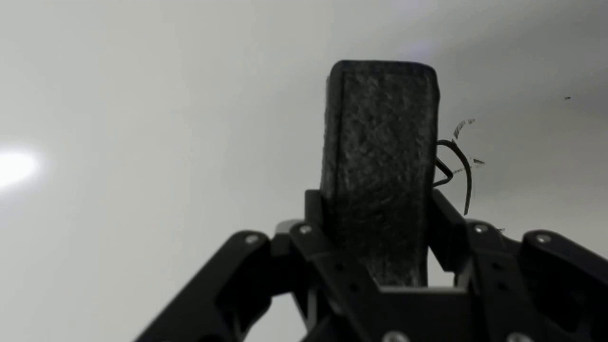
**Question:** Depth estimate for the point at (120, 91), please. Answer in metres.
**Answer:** 0.311m

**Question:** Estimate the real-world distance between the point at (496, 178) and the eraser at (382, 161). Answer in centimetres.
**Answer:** 24.2cm

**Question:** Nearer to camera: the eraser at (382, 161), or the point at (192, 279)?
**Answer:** The point at (192, 279)

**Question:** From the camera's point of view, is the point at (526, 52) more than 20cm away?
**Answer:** Yes

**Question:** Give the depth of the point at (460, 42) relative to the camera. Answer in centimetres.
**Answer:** 31.2cm

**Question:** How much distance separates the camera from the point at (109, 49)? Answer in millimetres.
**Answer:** 308mm

